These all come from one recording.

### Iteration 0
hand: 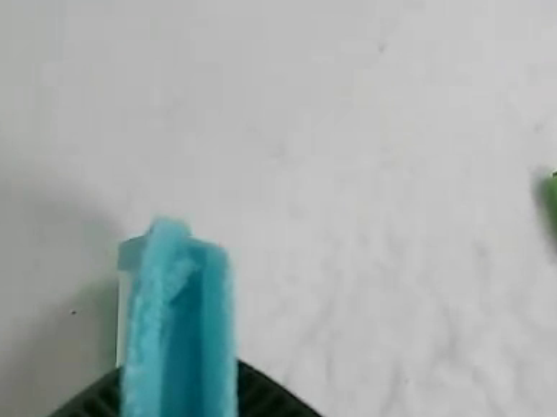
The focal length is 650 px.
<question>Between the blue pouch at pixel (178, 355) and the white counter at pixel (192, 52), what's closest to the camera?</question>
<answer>blue pouch</answer>
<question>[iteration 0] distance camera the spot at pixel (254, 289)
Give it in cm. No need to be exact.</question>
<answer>29</answer>

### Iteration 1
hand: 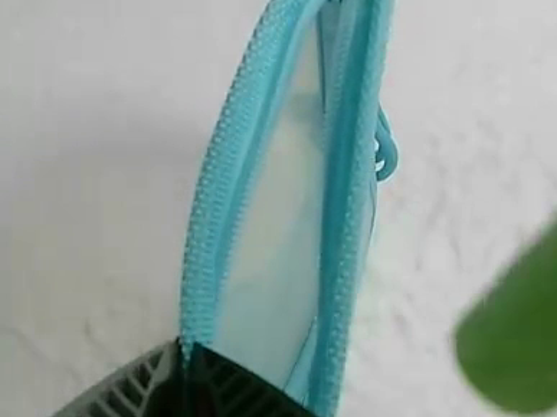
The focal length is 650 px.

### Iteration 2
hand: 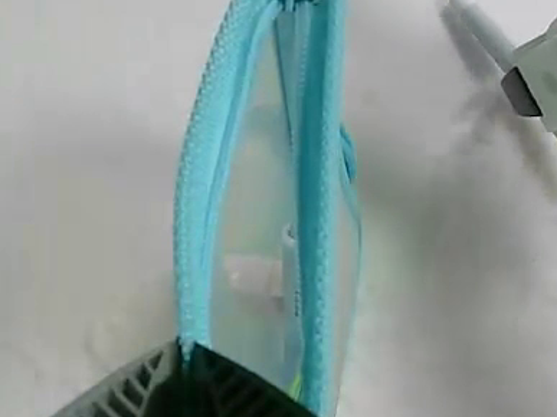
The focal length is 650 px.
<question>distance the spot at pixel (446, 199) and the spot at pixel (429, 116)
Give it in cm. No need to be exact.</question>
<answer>5</answer>
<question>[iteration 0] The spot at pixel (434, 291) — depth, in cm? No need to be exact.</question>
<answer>30</answer>

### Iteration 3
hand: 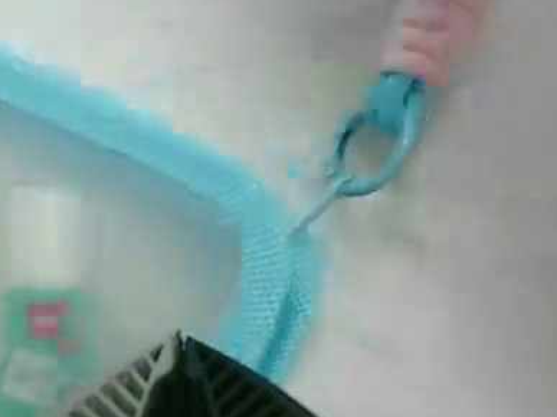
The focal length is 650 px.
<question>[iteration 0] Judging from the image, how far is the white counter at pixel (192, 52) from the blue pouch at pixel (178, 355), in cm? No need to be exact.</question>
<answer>22</answer>
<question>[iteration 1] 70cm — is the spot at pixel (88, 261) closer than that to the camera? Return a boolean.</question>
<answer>True</answer>
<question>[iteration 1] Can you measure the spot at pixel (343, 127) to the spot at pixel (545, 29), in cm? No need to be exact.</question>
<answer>21</answer>
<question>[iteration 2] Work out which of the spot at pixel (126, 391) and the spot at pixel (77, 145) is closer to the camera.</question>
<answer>spot at pixel (126, 391)</answer>
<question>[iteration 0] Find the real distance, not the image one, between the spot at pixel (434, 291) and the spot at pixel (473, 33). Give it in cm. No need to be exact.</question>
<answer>13</answer>
